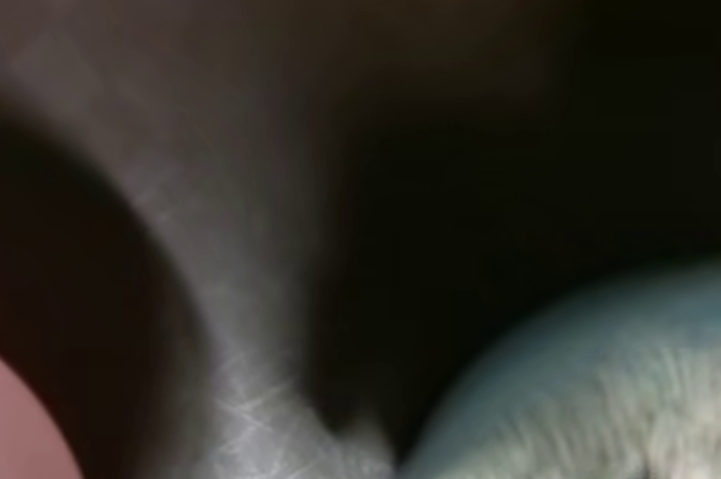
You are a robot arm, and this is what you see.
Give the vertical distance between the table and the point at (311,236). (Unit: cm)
It's 0.0 centimetres up.

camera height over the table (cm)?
It's 10.1 centimetres up.

